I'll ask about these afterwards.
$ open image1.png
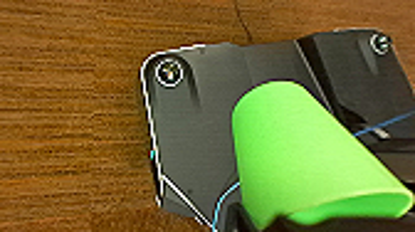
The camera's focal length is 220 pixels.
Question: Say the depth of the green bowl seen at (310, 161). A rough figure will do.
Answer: 104 mm

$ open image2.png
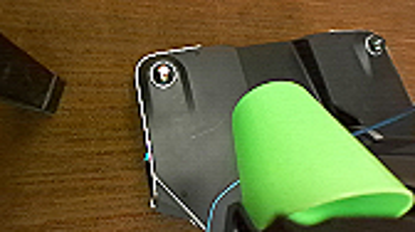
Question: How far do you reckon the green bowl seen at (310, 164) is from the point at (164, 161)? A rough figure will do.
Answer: 324 mm

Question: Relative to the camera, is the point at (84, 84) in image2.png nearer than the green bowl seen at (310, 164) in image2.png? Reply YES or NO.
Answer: NO

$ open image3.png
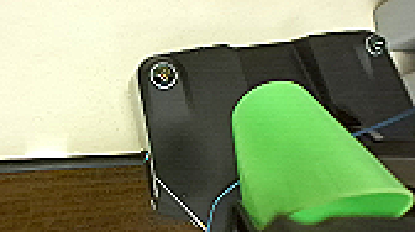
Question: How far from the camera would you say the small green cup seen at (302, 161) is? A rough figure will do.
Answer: 123 mm

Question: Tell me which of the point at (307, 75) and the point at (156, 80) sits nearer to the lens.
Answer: the point at (156, 80)

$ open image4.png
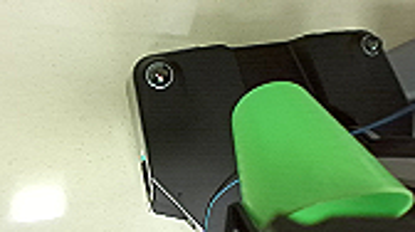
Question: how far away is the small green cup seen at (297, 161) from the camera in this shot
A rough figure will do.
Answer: 130 mm

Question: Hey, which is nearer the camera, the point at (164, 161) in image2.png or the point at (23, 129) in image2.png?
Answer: the point at (164, 161) in image2.png

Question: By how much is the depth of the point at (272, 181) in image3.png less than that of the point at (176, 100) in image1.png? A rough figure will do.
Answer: 322 mm

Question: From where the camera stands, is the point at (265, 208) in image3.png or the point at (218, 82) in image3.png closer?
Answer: the point at (265, 208) in image3.png

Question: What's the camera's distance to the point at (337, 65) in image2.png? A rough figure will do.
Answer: 550 mm

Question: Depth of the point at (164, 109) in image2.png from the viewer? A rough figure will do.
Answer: 438 mm

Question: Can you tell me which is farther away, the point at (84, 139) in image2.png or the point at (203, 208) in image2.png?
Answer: the point at (84, 139) in image2.png

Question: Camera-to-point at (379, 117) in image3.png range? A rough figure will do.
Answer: 533 mm

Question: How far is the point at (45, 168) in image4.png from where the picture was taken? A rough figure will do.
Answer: 646 mm

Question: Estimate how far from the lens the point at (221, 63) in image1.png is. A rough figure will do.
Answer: 489 mm

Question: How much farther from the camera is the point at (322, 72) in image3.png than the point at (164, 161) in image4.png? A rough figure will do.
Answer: 123 mm

